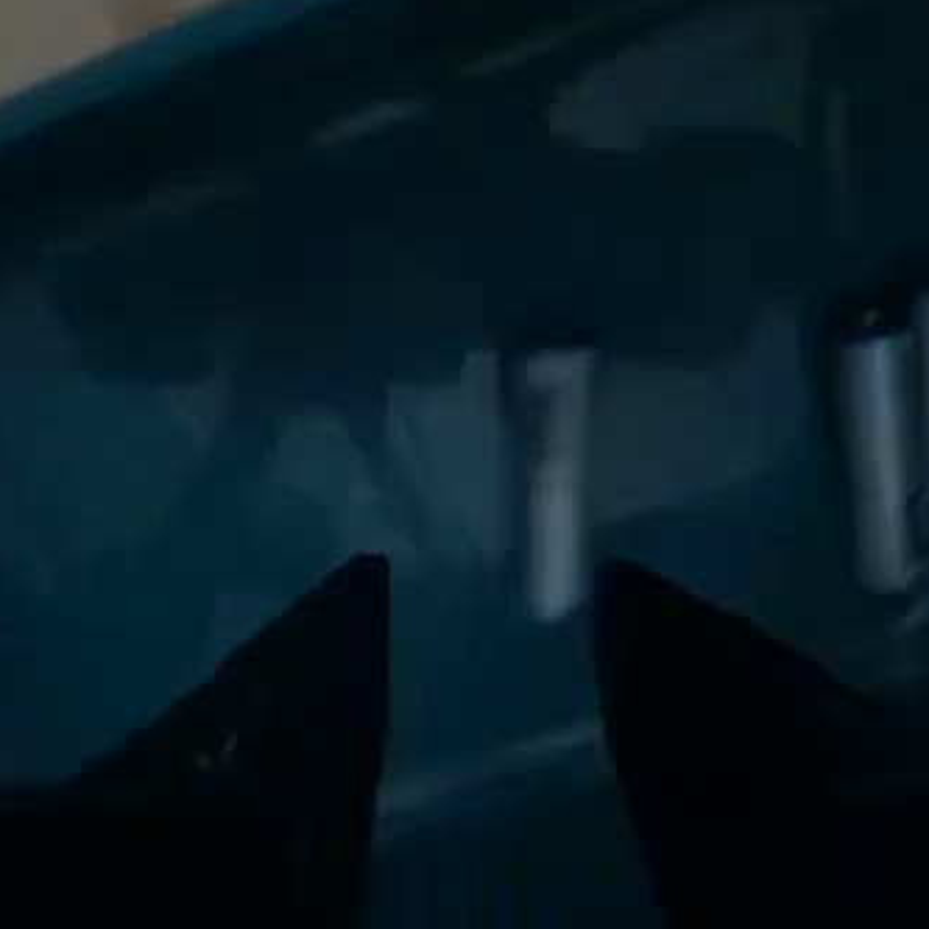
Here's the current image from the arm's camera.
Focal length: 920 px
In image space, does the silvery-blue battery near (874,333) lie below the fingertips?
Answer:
no
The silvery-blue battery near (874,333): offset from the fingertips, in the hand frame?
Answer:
right: 5.3 cm; up: 2.5 cm; forward: 2.4 cm
